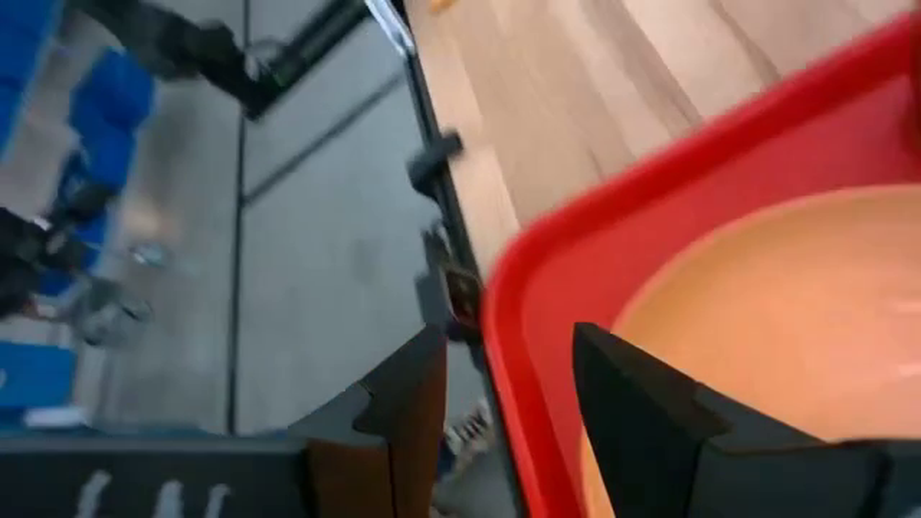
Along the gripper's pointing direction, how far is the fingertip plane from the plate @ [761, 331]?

11.6 cm.

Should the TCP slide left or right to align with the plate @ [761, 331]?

Right.

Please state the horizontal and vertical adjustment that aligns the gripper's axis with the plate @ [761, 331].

Right by 14.3 cm, down by 6.2 cm.

